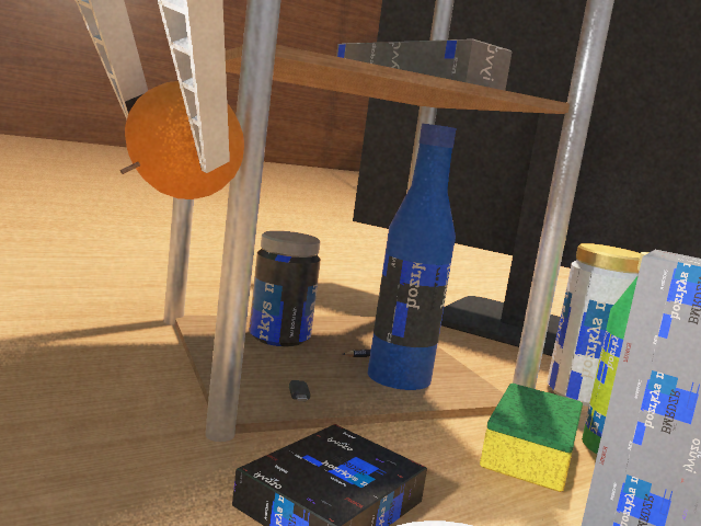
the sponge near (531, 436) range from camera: 17.3 inches
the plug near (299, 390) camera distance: 20.5 inches
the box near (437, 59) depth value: 20.7 inches
